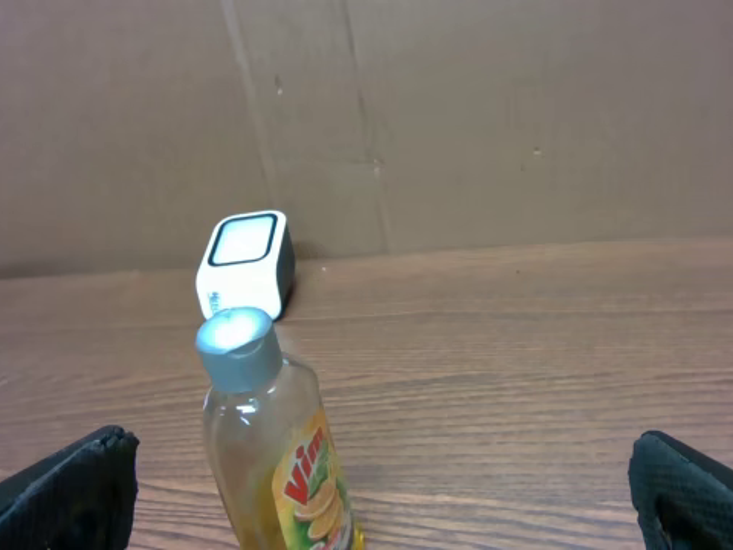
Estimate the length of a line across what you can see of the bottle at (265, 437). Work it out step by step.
True span ≈ 5.1 cm
Edge pixels: (208, 454), (325, 420)
Span in pixels = √((325 − 208)² + (454 − 420)²) = 122 px
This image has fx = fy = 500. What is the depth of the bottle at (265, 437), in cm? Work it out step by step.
Distance = focal length × true span / span in pixels = 500 × 5.1 / 122 = 20.9 cm
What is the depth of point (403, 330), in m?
0.484
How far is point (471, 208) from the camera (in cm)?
61.4
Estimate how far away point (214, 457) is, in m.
0.209
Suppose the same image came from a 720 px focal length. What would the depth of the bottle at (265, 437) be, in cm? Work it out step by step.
Distance = focal length × true span / span in pixels = 720 × 5.1 / 122 = 30.1 cm
